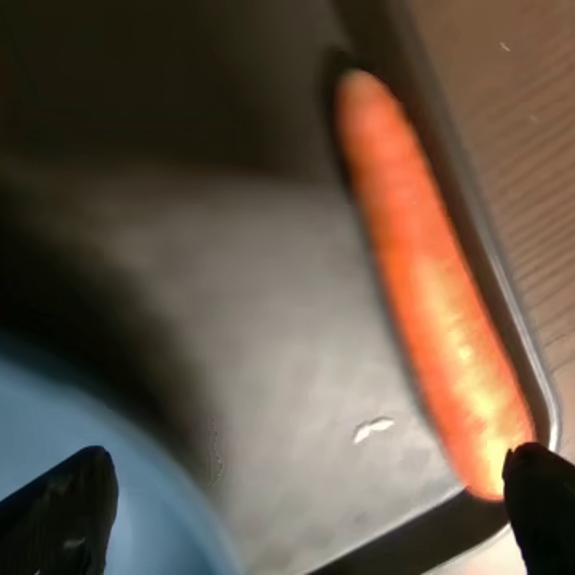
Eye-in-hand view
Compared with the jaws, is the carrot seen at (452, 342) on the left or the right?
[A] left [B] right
B

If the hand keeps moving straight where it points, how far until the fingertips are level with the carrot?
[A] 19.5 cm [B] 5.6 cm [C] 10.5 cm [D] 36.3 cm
B

